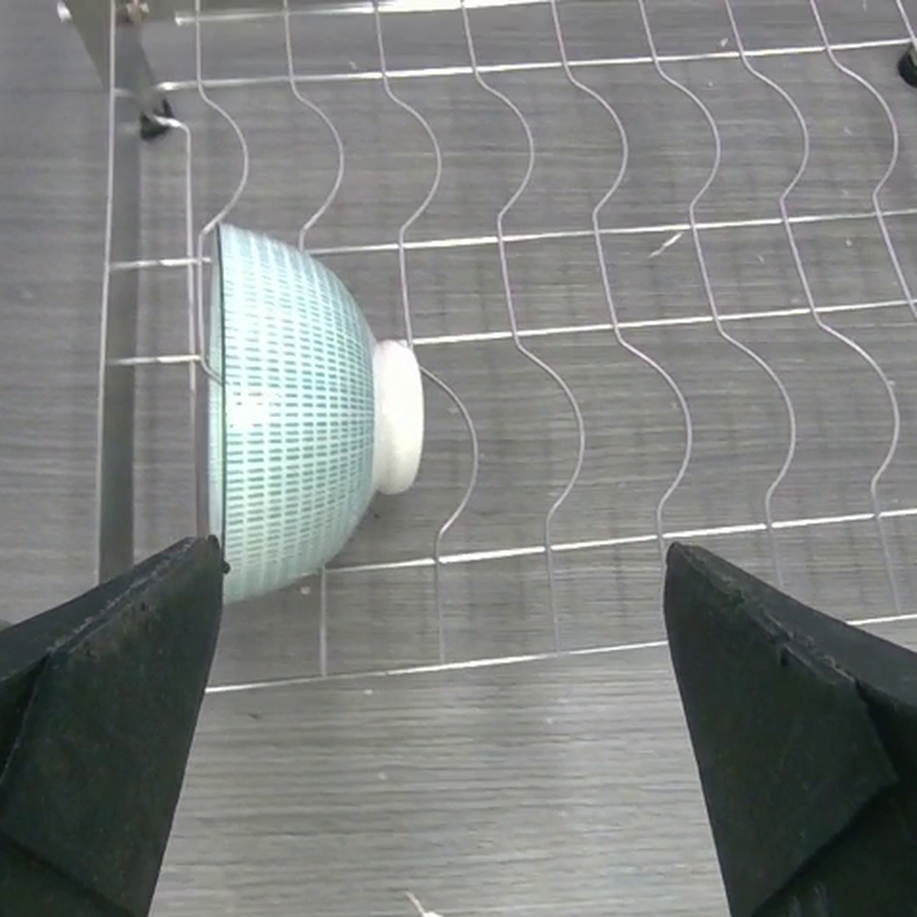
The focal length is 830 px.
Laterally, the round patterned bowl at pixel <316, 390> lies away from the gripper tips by 3.2 cm left.
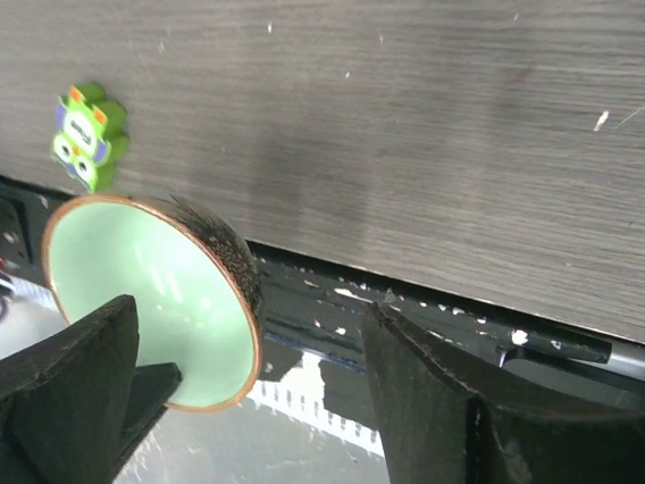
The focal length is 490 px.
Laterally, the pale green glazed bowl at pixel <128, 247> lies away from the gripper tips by 6.1 cm left.
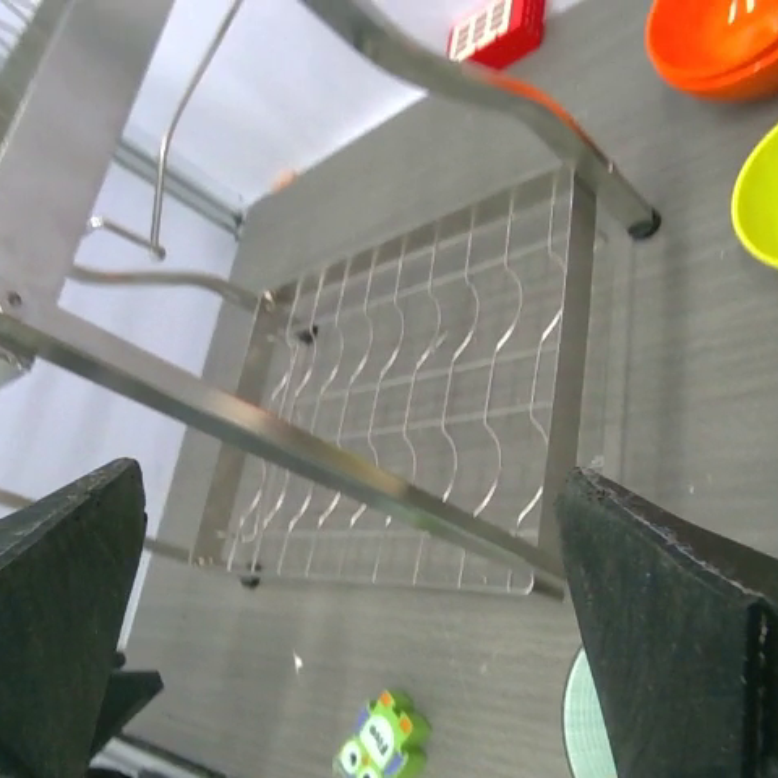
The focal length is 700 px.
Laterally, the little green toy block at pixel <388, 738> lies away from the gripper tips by 1.9 cm right.
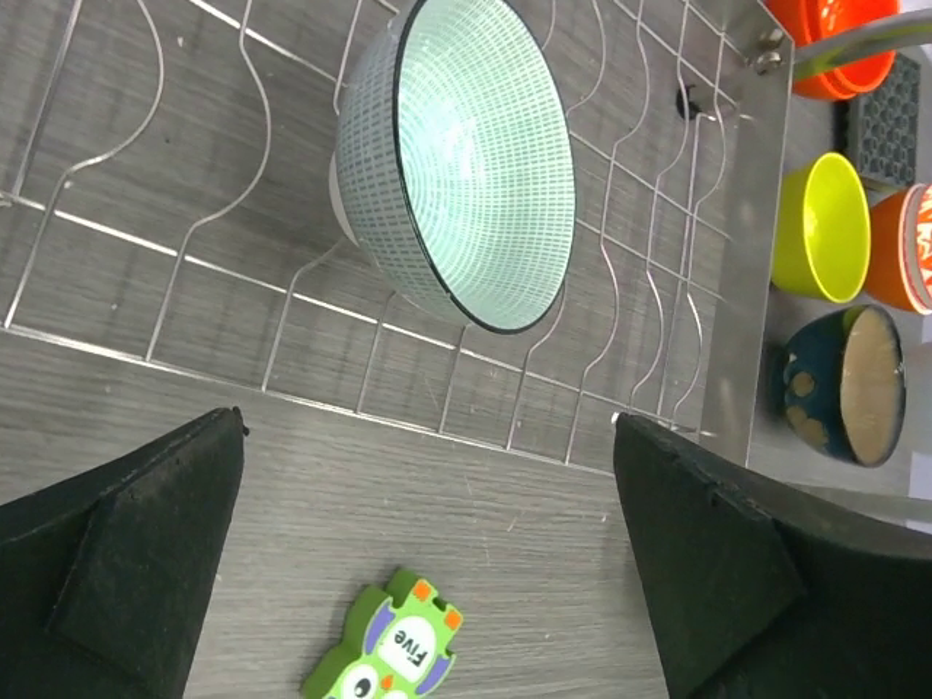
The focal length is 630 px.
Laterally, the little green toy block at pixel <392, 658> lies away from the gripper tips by 1.7 cm left.
